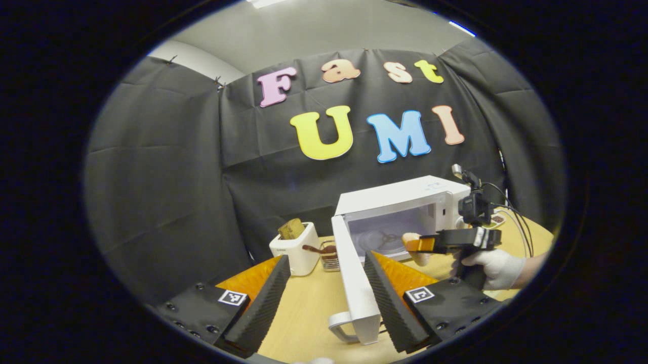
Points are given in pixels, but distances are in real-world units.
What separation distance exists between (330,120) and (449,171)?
877 millimetres

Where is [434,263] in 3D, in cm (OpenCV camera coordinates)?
(39.0, 31.6, 40.6)

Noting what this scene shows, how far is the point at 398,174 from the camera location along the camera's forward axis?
903mm

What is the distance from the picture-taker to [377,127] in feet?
2.88

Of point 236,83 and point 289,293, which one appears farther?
point 236,83

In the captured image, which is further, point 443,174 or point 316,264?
point 443,174

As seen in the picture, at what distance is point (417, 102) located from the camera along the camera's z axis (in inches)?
32.73

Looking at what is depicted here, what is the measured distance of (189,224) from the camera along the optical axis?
56.2 centimetres

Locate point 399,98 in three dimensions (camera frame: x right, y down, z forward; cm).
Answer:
(50.2, -64.3, 84.5)

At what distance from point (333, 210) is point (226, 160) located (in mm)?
750

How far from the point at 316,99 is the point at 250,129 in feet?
1.52

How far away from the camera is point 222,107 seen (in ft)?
2.90

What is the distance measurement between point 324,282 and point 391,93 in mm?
1230

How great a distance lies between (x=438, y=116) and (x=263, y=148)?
119.4 centimetres

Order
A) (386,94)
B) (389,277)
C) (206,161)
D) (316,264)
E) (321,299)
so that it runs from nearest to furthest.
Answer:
1. (389,277)
2. (321,299)
3. (316,264)
4. (206,161)
5. (386,94)

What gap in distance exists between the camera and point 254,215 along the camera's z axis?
0.91 m

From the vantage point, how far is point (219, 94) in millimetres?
879

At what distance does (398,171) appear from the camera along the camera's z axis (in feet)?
2.96

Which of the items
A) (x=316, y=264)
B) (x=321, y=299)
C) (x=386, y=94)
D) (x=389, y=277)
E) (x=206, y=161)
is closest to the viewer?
(x=389, y=277)

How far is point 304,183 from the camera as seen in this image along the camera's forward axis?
90.1 cm

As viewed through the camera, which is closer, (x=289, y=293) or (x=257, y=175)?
(x=289, y=293)

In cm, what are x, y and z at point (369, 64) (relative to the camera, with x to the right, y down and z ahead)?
(33.9, -99.1, 83.3)

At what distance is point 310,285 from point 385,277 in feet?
1.72
